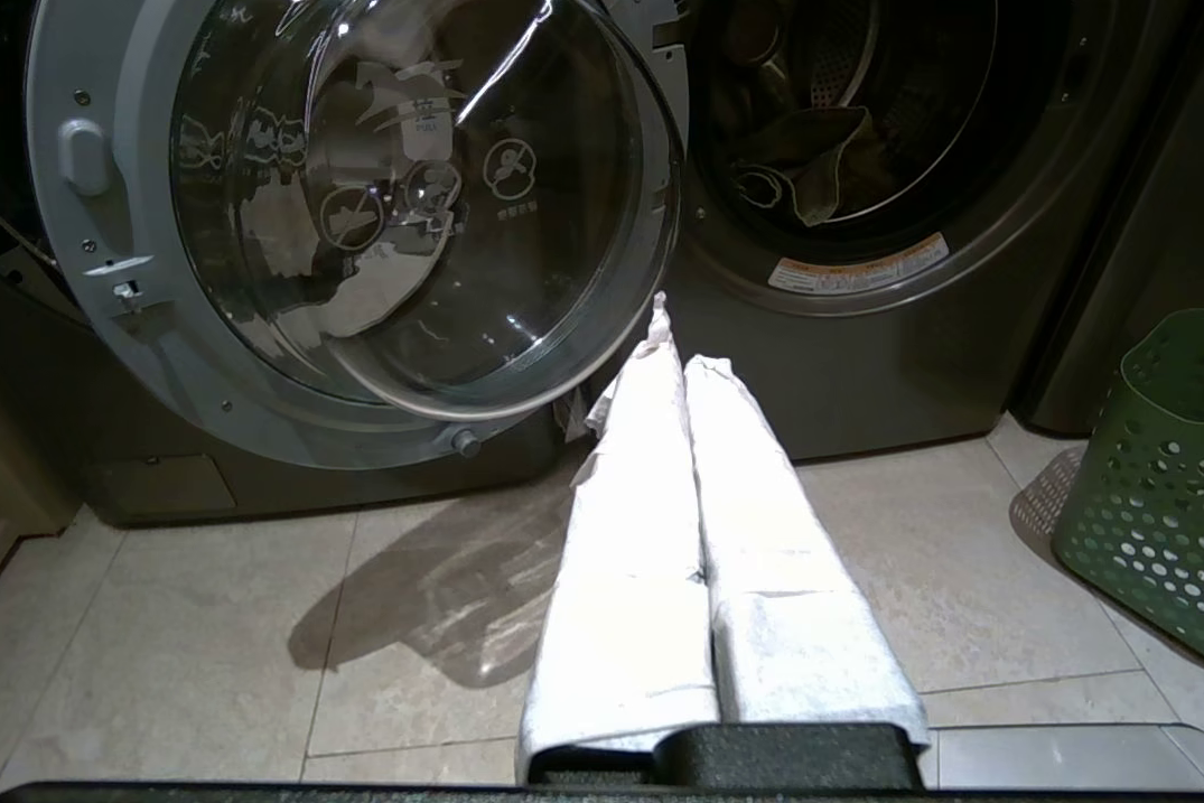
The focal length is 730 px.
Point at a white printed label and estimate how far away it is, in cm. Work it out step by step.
Location: (824, 280)
Endpoints: (768, 284), (947, 254)
Span in pixels = sqrt((947 - 768)^2 + (284 - 254)^2) = 181 px
True span ≈ 24.5 cm
Distance from the camera = focal length * true span / span in pixels = 730 * 24.5 / 181 = 98.8 cm
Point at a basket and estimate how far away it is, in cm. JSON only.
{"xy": [1193, 524], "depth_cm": 81.3}
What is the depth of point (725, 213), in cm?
89.5
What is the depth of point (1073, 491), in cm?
94.7
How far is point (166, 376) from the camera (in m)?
0.536
